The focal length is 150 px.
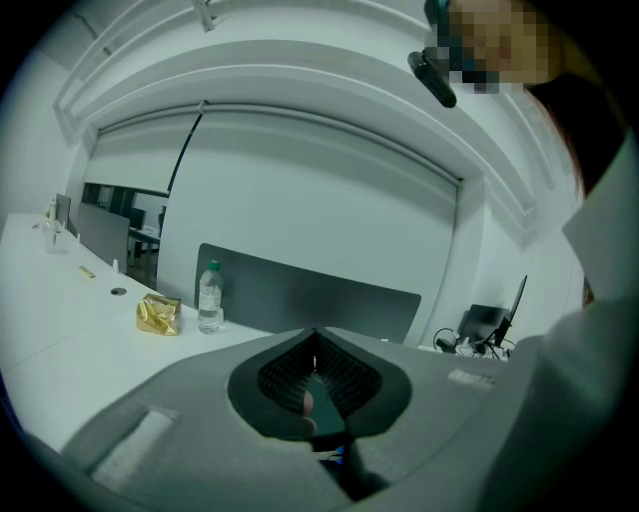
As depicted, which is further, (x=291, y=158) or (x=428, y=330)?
(x=428, y=330)

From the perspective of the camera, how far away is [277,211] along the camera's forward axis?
0.70 metres

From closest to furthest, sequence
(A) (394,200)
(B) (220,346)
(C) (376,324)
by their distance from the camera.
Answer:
1. (B) (220,346)
2. (C) (376,324)
3. (A) (394,200)

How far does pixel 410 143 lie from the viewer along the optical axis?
27.08 inches

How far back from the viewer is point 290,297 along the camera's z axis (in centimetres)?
46.1

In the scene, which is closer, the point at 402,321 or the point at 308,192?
the point at 402,321

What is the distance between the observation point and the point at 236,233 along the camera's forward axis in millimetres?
689

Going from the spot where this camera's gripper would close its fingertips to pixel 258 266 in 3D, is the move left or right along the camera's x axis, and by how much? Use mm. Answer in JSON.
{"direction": "left", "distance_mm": 190}

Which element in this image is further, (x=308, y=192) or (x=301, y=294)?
(x=308, y=192)

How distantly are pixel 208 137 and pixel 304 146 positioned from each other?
1.902ft

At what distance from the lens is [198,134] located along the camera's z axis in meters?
0.62

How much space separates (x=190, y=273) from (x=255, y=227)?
45.6 cm

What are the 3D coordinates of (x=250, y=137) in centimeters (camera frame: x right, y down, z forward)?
(-36.5, -63.3, 65.6)

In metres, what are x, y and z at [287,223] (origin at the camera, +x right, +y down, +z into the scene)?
(-0.147, -0.148, 0.710)

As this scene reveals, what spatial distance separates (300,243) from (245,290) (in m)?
0.35

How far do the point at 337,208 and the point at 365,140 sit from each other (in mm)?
454

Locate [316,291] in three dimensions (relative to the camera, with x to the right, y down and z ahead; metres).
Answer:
(-0.005, 0.118, 0.466)

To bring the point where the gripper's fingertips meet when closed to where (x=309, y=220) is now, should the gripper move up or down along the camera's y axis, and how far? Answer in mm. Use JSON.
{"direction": "up", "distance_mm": 217}

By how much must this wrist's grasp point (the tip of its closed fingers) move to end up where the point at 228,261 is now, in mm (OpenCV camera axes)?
(-287, -30, 321)

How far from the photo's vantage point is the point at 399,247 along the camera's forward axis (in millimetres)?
775

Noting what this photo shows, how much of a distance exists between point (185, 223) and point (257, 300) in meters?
0.64

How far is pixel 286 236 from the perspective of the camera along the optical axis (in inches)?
28.10

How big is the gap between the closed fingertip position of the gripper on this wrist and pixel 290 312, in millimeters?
395

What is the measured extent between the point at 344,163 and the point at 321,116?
0.31 m

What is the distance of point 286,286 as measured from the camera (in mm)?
456

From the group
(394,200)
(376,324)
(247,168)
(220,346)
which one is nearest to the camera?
(220,346)

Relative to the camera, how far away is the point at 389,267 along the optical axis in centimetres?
77.6
